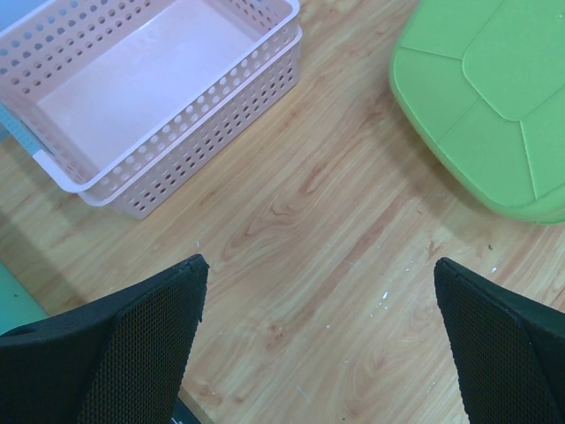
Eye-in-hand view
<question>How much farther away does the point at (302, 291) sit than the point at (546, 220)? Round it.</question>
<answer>About 0.08 m</answer>
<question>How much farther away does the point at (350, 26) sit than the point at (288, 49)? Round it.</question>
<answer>About 0.10 m</answer>
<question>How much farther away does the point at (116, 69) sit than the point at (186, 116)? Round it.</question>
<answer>About 0.11 m</answer>
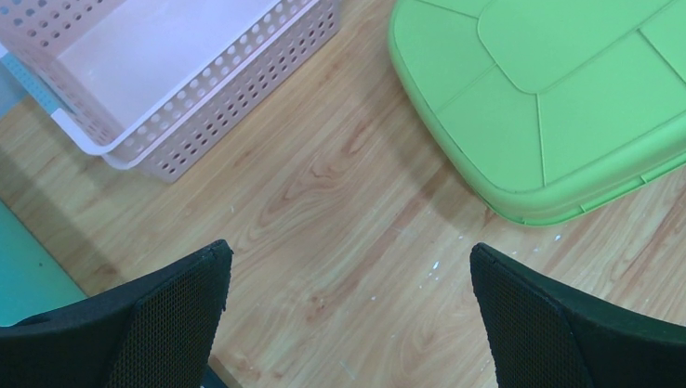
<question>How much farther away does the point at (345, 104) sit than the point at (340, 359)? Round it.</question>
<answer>About 0.07 m</answer>
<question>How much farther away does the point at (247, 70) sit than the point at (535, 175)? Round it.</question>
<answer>About 0.08 m</answer>
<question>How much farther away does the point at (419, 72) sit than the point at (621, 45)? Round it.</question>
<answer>About 0.09 m</answer>
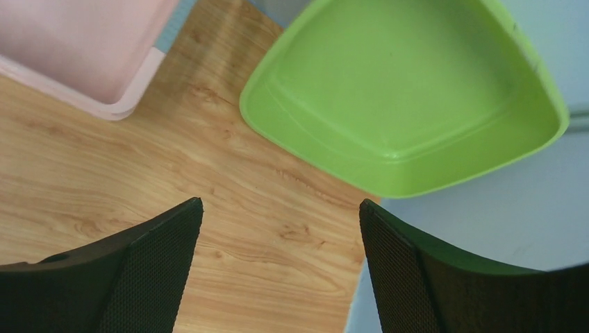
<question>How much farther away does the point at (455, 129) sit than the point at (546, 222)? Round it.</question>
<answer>About 0.08 m</answer>
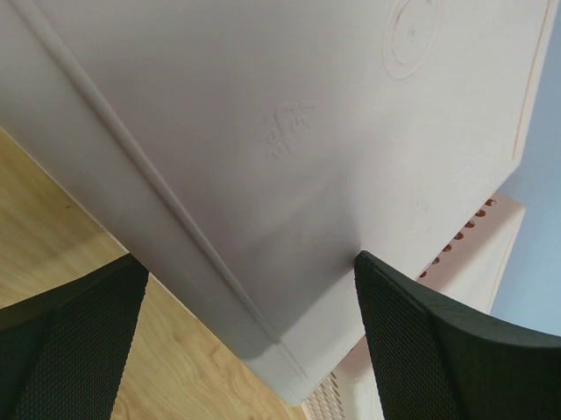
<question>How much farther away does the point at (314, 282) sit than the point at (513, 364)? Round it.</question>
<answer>About 0.08 m</answer>
